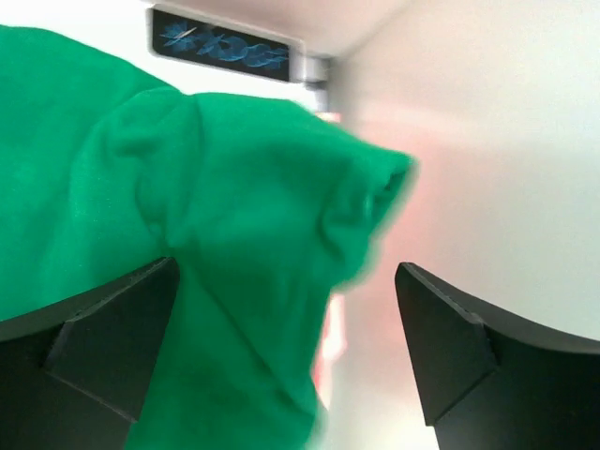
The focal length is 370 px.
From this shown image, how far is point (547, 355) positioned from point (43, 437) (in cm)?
10.0

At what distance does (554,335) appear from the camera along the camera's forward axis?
0.256 ft

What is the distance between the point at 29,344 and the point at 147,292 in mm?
54

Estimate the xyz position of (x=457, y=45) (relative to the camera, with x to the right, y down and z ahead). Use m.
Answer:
(0.113, -0.133, 0.260)

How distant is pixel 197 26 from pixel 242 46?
0.114 feet

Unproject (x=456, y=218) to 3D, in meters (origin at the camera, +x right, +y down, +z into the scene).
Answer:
(0.113, -0.008, 0.265)

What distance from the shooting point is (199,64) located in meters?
0.26

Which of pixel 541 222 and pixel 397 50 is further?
pixel 397 50

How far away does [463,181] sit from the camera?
0.852 ft

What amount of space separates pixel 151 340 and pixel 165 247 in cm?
3.9

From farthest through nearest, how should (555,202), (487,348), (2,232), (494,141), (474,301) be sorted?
(494,141) → (555,202) → (2,232) → (474,301) → (487,348)

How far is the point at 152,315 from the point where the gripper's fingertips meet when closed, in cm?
5.2

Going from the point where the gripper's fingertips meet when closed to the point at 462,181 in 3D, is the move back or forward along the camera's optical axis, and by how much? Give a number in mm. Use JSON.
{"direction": "forward", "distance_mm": 111}

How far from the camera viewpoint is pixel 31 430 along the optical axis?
7.4cm

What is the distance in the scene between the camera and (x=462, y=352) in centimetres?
9.1

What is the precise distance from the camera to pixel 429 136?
0.28m

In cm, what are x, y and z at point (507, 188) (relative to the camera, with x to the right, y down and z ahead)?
(13.4, -2.7, 23.5)

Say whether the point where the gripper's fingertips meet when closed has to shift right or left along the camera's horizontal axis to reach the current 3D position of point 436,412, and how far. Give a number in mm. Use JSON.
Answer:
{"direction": "right", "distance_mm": 47}

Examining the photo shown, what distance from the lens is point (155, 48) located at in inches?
9.66

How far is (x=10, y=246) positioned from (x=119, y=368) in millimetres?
82

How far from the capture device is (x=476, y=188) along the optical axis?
25.2 centimetres

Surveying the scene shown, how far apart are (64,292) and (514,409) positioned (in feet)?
0.51

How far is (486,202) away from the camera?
247mm

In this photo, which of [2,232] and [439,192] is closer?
[2,232]

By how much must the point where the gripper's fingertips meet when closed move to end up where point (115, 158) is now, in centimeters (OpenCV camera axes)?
(-7.0, -4.6, 0.2)

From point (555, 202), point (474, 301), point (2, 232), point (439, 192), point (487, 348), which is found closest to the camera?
point (487, 348)

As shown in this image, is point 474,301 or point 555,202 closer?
point 474,301
